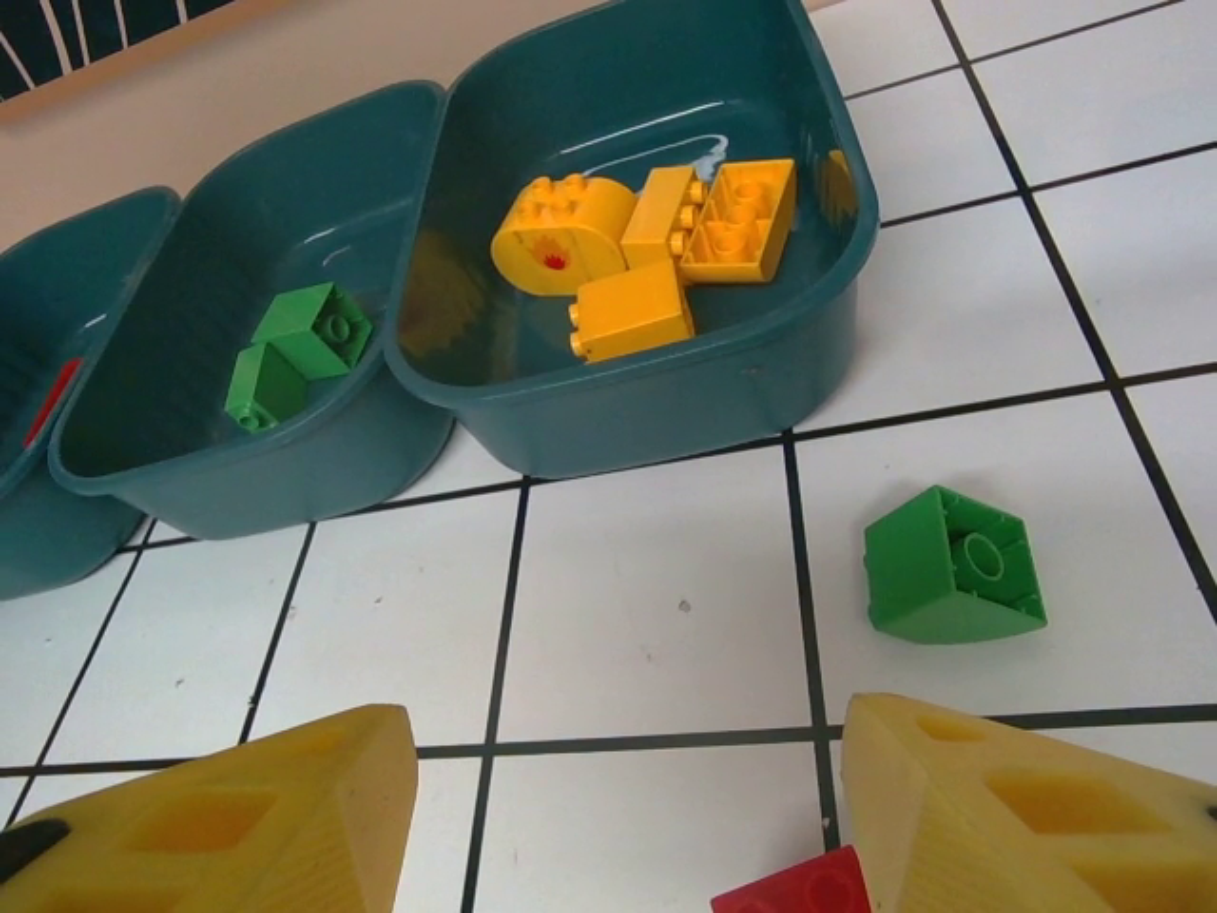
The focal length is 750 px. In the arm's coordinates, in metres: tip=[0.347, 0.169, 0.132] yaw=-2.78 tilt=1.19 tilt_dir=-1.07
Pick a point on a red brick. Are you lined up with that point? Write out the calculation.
Red brick: pixel (790, 887)
Where the gripper would land if lowered straight down: (761, 878)
Error right in the image ~ 0.005 m
Error up in the image ~ -0.002 m
Image right, in the arm's axes = (cos(yaw), sin(yaw)) = (cos(-2.78), sin(-2.78)) = (-0.935, -0.354)
Image up, in the arm's axes = (-sin(yaw), cos(yaw)) = (0.354, -0.935)
Move = error right * image right + error up * image up = 0.005 * (-0.935, -0.354) + (-0.002) * (0.354, -0.935) = (-0.005, 0.000) m
New position = tip + move = (0.347, 0.169) + (-0.005, 0.000) = (0.342, 0.169) m
Length of the move = sqrt((-0.005)**2 + 0.000**2) = 0.005 m
Lined up (within 0.02 m)? 0.005 < 0.02, so yes
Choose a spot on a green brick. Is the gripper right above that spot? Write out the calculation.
Green brick: pixel (951, 565)
Where the gripper would land if lowered straight down: (761, 878)
Error right in the image ~ 0.055 m
Error up in the image ~ 0.066 m
Image right, in the arm's axes = (cos(yaw), sin(yaw)) = (cos(-2.78), sin(-2.78)) = (-0.935, -0.354)
Image up, in the arm's axes = (-sin(yaw), cos(yaw)) = (0.354, -0.935)
Move = error right * image right + error up * image up = 0.055 * (-0.935, -0.354) + 0.066 * (0.354, -0.935) = (-0.028, -0.081) m
New position = tip + move = (0.347, 0.169) + (-0.028, -0.081) = (0.319, 0.088) m
Length of the move = sqrt((-0.028)**2 + (-0.081)**2) = 0.086 m
Lined up (within 0.02 m)? 0.086 >= 0.02, so no
